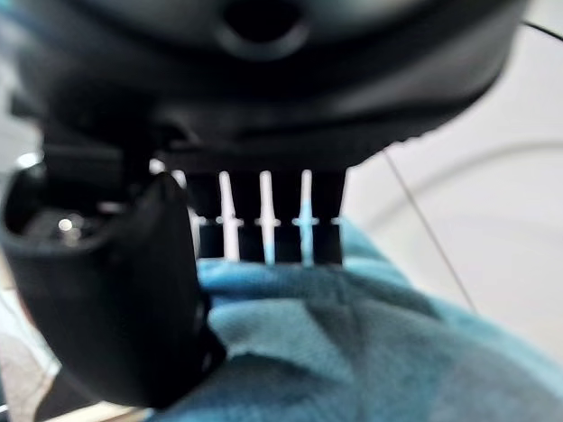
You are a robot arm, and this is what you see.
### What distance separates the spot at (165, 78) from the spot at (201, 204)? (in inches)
3 in

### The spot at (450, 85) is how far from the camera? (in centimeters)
6 cm

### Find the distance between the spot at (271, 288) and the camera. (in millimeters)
98 mm

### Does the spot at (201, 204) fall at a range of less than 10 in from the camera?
yes

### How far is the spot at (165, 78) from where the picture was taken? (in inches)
2 in

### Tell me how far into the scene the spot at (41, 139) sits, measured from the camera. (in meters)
0.06 m

